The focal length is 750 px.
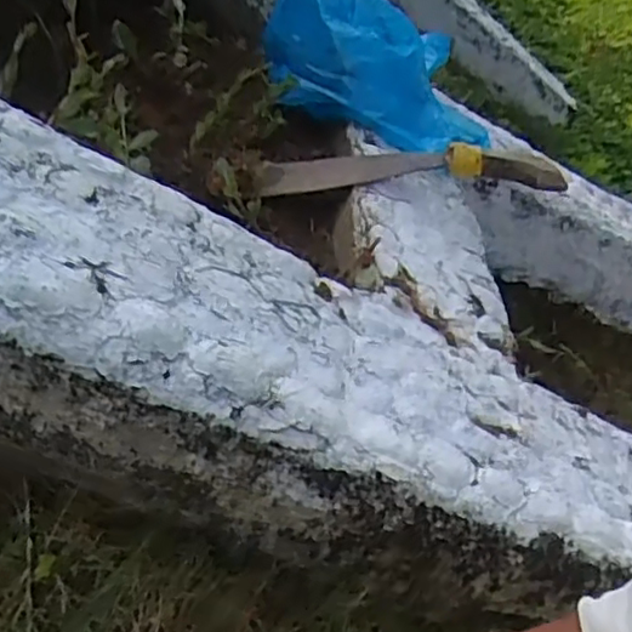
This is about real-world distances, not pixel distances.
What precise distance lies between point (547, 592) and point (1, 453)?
36.5 cm

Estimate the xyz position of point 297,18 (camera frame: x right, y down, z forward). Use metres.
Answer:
(-0.017, -0.299, 0.759)

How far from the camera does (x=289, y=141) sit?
2.480ft

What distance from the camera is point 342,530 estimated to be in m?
0.47

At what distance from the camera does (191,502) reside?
0.45m

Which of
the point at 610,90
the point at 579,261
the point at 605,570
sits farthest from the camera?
the point at 610,90

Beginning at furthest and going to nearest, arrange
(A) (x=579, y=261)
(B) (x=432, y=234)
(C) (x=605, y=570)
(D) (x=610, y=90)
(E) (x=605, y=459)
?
(D) (x=610, y=90)
(A) (x=579, y=261)
(B) (x=432, y=234)
(E) (x=605, y=459)
(C) (x=605, y=570)

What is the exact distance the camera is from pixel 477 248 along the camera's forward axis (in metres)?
0.71

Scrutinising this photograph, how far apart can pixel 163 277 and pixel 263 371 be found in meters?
0.08

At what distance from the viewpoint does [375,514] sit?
18.03 inches

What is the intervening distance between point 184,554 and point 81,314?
168mm

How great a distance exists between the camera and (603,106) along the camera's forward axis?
7.182 feet

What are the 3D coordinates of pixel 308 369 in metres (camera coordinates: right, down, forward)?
(-0.004, 0.032, 0.454)

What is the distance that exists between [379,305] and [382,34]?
35.1cm

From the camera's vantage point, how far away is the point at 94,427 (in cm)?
40.7

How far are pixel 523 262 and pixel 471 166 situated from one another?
384mm

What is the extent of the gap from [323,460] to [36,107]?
0.47 m

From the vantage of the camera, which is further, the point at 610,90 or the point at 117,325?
the point at 610,90

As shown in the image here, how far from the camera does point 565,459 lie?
0.56 meters

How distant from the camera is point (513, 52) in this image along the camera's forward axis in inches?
61.71

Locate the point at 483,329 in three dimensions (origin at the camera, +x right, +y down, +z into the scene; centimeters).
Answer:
(14.0, 1.1, 61.4)

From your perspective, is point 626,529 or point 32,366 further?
point 626,529

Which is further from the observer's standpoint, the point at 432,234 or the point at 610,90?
the point at 610,90
